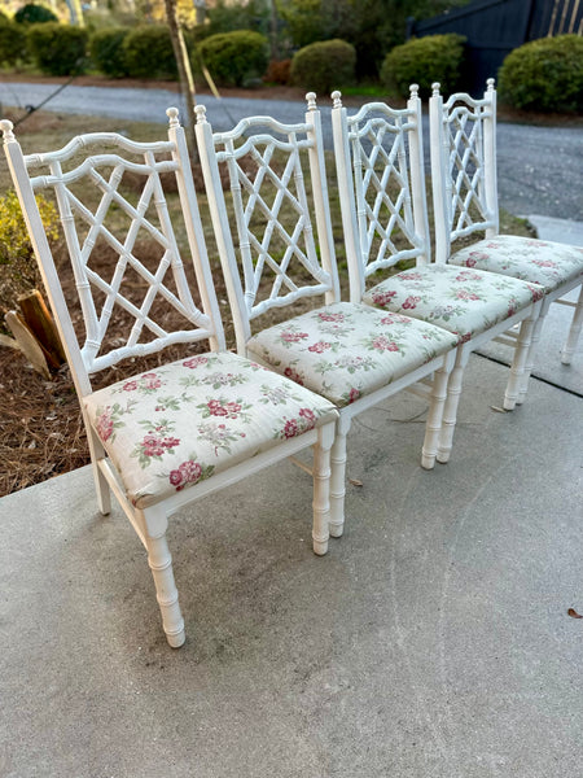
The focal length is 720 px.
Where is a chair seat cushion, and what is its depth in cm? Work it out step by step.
Pixel: (197, 420)
Edge pixels: (104, 441), (324, 400)
Size in the image = sqrt((324 - 104)^2 + (441 - 400)^2) = 224 px
Real size: about 45.8 cm
Depth = focal length * real size / size in the image = 720 * 45.8 / 224 = 147.2 cm
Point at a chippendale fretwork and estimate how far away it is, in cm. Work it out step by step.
Pixel: (121, 245)
Edge pixels: (92, 134), (149, 352)
Size in the image = sqrt((149 - 92)^2 + (352 - 134)^2) = 225 px
Real size: about 51.0 cm
Depth = focal length * real size / size in the image = 720 * 51.0 / 225 = 163.2 cm
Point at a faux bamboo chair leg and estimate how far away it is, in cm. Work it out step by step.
Pixel: (163, 575)
Edge pixels: (152, 507), (176, 647)
Size in the image = sqrt((176 - 152)^2 + (647 - 507)^2) = 142 px
Real size: about 28.1 cm
Depth = focal length * real size / size in the image = 720 * 28.1 / 142 = 142.5 cm
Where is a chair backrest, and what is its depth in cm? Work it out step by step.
Pixel: (271, 213)
Edge pixels: (261, 117), (279, 306)
Size in the image = sqrt((279 - 261)^2 + (306 - 117)^2) = 190 px
Real size: about 49.8 cm
Depth = focal length * real size / size in the image = 720 * 49.8 / 190 = 188.7 cm
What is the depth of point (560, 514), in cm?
181.3
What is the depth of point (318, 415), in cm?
151.9
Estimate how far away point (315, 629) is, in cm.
155.0
